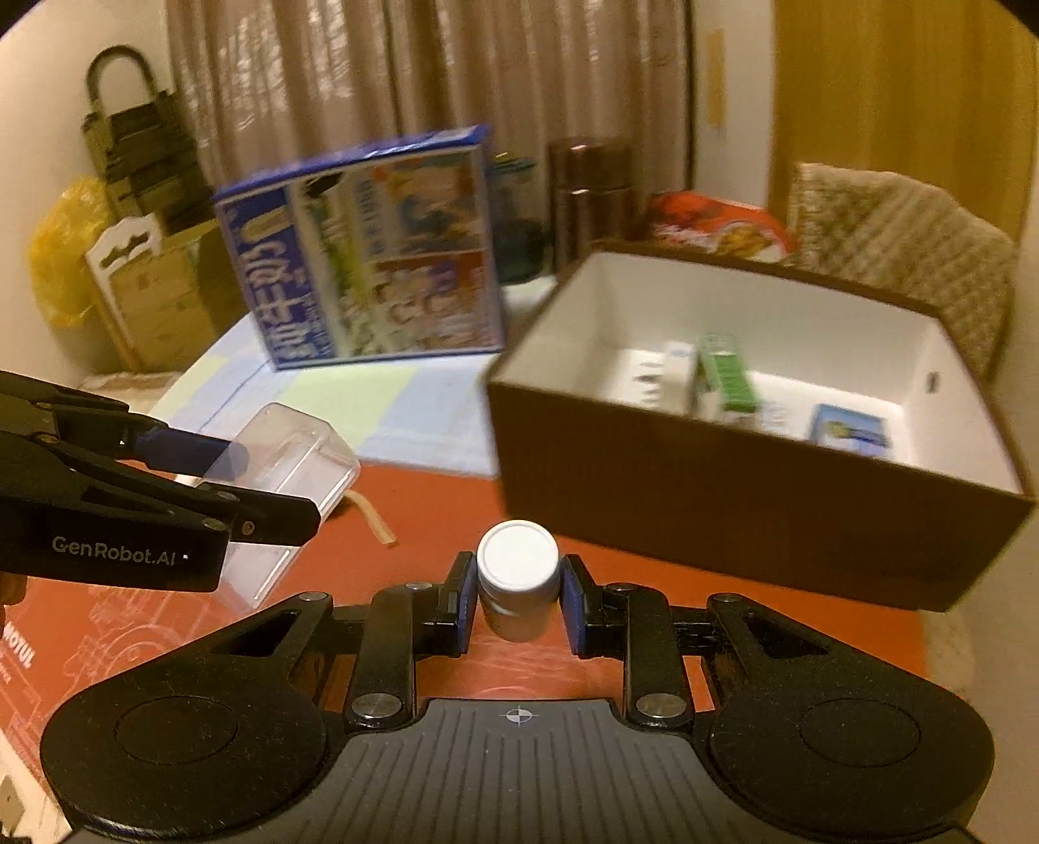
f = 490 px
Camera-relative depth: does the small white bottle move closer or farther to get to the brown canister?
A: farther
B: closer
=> A
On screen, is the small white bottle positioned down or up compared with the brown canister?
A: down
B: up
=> A
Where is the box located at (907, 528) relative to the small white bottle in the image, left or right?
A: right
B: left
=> A
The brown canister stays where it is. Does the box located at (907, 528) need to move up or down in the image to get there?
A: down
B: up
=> B
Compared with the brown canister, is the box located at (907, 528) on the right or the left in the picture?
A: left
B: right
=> B
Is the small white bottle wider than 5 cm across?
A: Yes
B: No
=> B
